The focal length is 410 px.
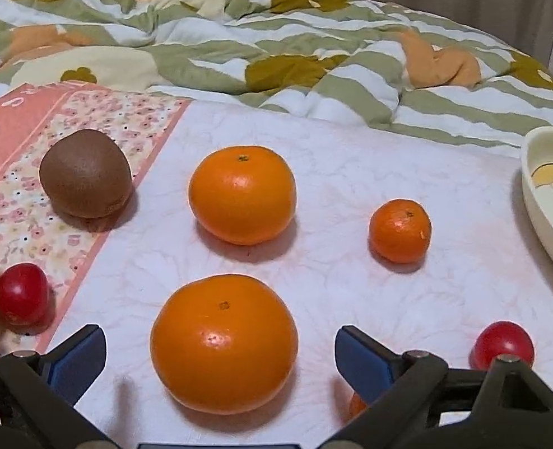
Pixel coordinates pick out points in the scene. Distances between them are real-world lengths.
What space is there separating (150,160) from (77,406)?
17.0 cm

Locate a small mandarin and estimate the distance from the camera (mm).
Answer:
(399, 230), 215 mm

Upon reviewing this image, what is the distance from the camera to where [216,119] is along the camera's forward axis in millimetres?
309

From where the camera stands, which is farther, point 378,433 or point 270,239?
point 270,239

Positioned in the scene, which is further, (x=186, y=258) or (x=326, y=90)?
(x=326, y=90)

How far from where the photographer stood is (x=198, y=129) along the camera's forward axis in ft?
0.980

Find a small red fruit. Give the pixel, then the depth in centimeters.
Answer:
[22,293], 17.1 centimeters

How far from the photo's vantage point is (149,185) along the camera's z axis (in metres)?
0.256

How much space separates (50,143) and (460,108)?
718mm

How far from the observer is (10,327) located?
17.8 centimetres

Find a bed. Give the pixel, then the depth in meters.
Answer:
[212, 38], 0.782 meters

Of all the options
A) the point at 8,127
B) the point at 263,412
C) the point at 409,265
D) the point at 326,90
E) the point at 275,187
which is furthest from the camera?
the point at 326,90

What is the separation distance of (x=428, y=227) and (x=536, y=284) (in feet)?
0.298

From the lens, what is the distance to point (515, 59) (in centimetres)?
90.3

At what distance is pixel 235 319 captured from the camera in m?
0.147

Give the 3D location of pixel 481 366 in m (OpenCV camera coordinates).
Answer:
(0.101, 0.067, 0.178)

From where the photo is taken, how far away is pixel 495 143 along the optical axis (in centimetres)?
62.6

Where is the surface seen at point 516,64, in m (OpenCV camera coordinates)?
(0.629, -0.404, 0.887)

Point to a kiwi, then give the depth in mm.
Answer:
[86,181], 214 mm

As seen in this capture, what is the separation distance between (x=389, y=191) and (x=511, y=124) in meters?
0.604

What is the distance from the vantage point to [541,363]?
0.626ft
